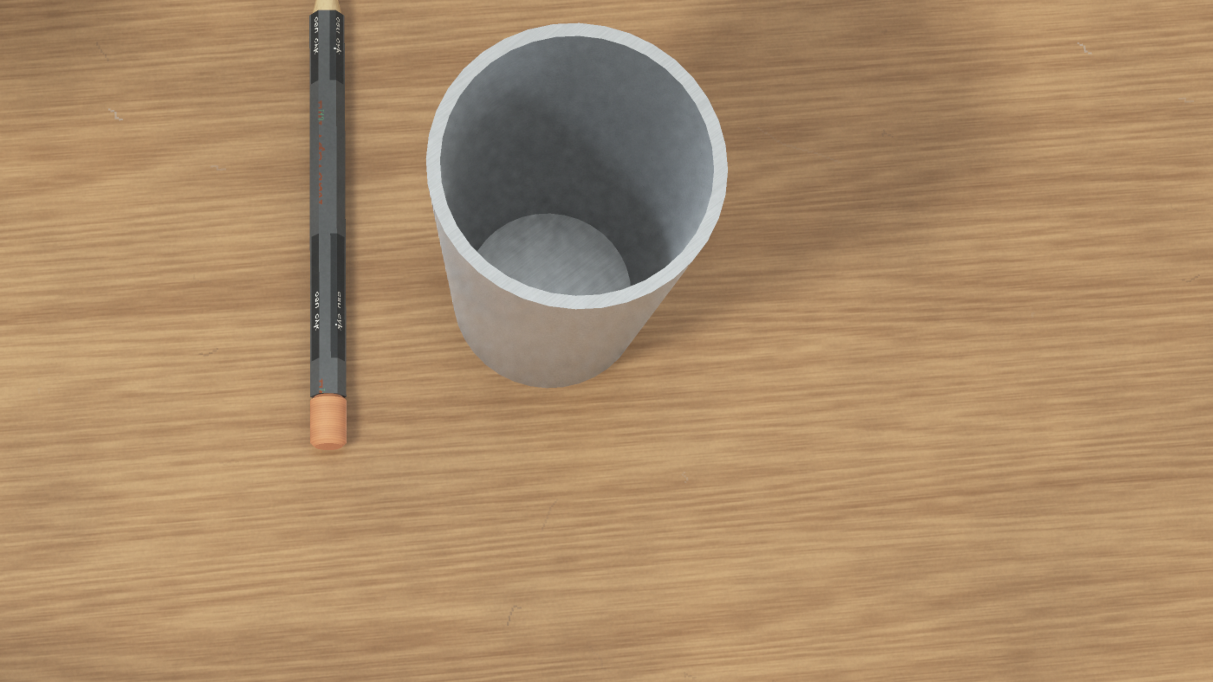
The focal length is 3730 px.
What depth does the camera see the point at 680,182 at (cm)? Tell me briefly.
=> The depth of the point at 680,182 is 83.9 centimeters.
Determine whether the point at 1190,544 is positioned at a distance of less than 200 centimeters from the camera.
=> Yes.
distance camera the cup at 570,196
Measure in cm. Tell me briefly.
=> The camera is separated from the cup at 570,196 by 89.2 centimeters.
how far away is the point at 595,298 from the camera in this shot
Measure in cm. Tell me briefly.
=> The point at 595,298 appears at a camera distance of 79.8 centimeters.
